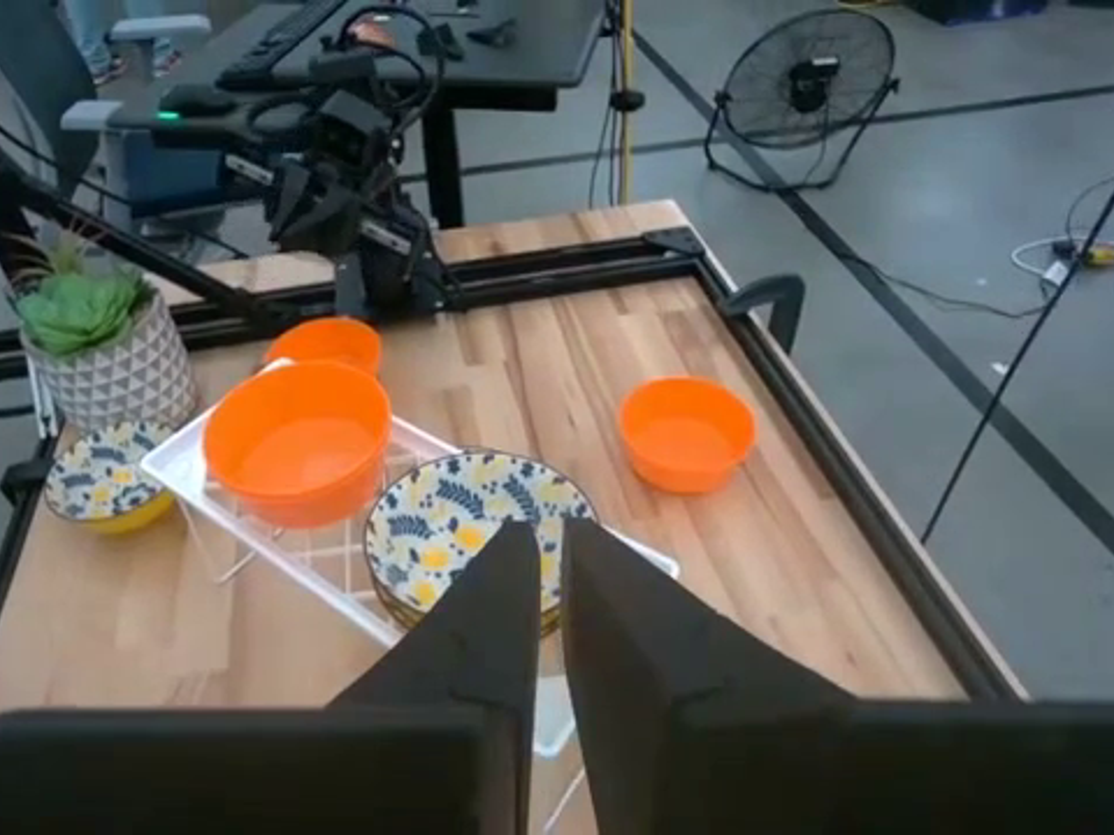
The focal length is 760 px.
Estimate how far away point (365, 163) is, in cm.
64.5
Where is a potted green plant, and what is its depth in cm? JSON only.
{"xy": [100, 337], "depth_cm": 67.4}
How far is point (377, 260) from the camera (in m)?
0.812
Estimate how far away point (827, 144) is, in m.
2.943
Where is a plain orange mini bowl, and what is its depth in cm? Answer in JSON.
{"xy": [333, 337], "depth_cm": 80.2}
